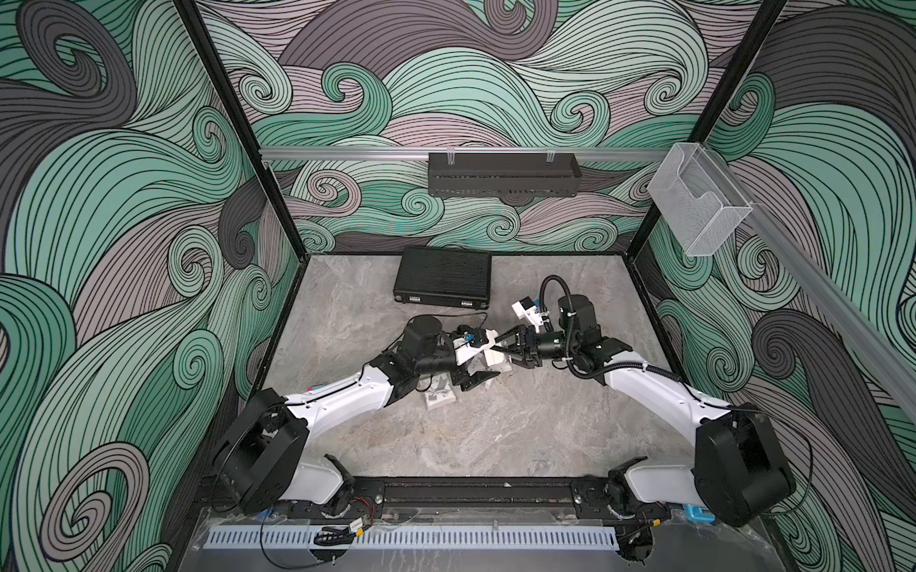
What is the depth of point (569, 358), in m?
0.660
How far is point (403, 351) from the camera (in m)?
0.652
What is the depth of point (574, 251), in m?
1.276
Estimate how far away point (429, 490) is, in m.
0.777
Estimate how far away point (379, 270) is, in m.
1.195
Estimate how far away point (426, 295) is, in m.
1.055
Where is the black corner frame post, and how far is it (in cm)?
(298, 250), 123.7 cm
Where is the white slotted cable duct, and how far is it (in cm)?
(406, 538), 70.8 cm
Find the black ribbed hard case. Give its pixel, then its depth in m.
(472, 270), 1.150 m
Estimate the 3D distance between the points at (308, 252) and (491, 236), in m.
0.669
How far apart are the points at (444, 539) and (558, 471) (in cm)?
28.6
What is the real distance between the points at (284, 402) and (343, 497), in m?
0.317
